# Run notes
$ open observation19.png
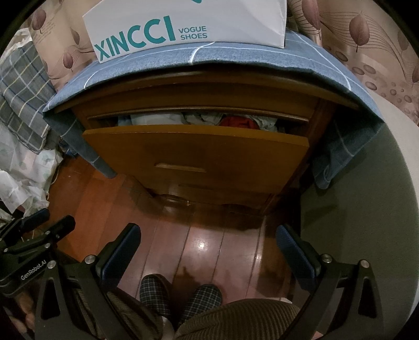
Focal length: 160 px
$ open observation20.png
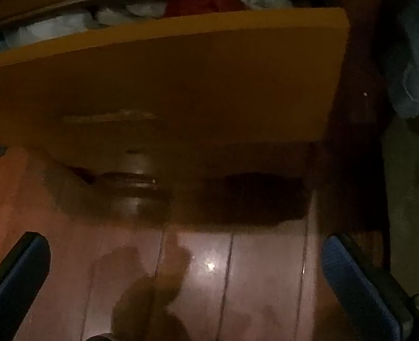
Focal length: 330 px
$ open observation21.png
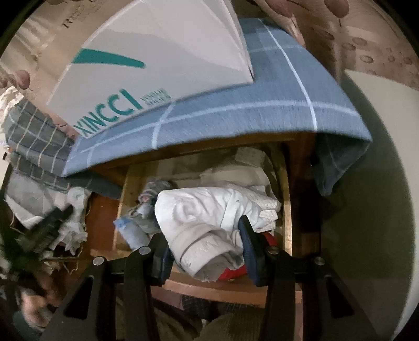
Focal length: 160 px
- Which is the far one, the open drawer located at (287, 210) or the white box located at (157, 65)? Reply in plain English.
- I'd go with the open drawer.
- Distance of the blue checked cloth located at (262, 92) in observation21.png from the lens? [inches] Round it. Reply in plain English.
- It's about 4 inches away.
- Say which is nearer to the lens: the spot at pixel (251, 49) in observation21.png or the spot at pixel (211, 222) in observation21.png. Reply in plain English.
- The spot at pixel (211, 222) in observation21.png, by the look of it.
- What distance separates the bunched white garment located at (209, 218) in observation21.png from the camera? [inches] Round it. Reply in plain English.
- That's 4 inches.
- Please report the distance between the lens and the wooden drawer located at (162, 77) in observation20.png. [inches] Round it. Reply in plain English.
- The camera is 9 inches from the wooden drawer located at (162, 77) in observation20.png.
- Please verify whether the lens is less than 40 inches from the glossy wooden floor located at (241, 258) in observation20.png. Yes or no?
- Yes
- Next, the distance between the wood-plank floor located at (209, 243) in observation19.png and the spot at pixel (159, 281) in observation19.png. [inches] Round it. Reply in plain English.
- Roughly 9 inches.
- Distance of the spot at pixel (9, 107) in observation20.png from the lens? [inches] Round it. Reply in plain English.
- 11 inches or so.
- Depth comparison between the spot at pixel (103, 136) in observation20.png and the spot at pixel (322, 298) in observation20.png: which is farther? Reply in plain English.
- The spot at pixel (322, 298) in observation20.png is more distant.
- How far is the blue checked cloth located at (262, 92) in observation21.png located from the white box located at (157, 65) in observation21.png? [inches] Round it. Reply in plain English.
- approx 4 inches
